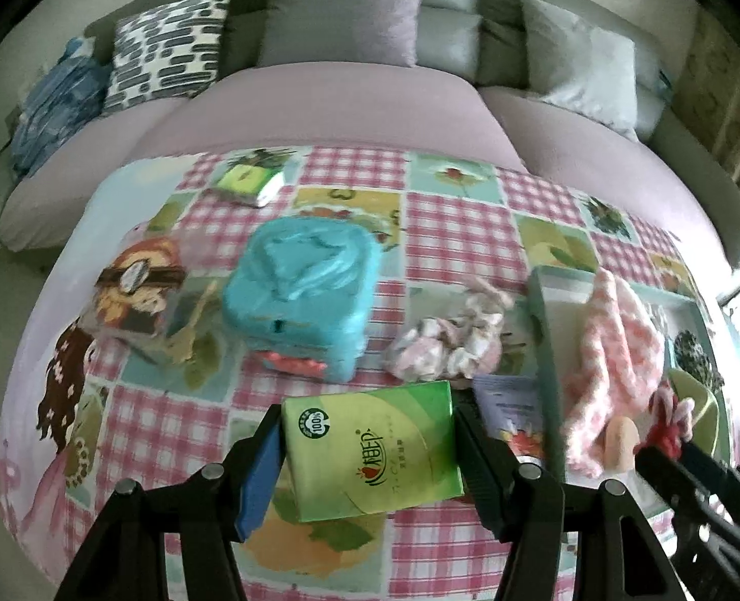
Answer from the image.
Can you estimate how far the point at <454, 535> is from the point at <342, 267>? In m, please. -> About 0.188 meters.
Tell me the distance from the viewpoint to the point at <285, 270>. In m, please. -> About 0.161 meters.
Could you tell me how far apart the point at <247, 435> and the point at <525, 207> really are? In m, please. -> About 0.380 meters.
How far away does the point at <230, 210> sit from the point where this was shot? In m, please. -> About 0.310 meters.
